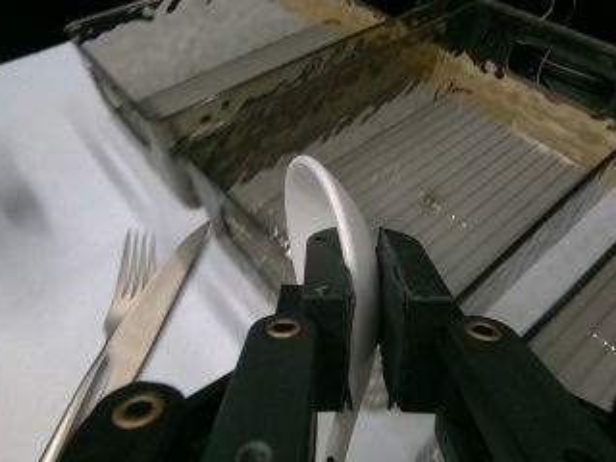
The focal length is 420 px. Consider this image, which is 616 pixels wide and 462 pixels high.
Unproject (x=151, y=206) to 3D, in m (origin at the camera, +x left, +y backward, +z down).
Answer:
(0.111, -0.300, -0.017)

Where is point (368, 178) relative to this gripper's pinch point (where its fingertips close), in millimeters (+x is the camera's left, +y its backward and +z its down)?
(-33, -192, -45)

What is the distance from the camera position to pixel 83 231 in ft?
0.947

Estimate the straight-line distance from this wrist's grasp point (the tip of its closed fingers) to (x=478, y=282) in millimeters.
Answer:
75

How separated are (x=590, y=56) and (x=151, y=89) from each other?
0.347m

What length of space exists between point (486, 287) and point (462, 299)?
0.088 ft

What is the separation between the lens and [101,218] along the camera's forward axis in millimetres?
295

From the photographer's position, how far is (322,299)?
0.073 m

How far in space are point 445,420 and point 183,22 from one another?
0.384 meters

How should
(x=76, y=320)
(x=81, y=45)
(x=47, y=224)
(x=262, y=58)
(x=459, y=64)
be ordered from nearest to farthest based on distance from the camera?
(x=76, y=320) < (x=47, y=224) < (x=81, y=45) < (x=459, y=64) < (x=262, y=58)

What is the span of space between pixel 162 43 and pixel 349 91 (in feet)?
0.606

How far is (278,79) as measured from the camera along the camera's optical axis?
265 mm

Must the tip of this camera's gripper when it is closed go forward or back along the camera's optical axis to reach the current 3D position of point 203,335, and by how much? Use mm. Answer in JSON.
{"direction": "forward", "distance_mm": 123}

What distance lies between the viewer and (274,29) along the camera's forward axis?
16.59 inches

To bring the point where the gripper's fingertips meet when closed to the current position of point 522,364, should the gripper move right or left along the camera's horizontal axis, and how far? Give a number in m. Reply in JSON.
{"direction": "right", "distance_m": 0.020}

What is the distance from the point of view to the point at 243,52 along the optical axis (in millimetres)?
415

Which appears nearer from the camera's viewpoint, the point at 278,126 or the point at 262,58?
the point at 278,126

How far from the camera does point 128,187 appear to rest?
1.026ft

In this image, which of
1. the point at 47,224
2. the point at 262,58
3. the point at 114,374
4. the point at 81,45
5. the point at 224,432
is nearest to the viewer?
the point at 224,432

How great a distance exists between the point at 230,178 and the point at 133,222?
83 millimetres

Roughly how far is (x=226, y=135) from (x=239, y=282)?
0.087 m

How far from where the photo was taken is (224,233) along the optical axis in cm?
24.1

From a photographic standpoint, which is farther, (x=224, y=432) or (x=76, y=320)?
(x=76, y=320)

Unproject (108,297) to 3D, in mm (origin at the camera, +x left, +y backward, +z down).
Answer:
(121, -255, 40)

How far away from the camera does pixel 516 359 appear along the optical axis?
0.061m

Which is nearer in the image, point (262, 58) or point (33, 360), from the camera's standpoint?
point (33, 360)

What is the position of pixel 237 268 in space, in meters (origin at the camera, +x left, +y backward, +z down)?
(0.043, -0.261, 0.023)
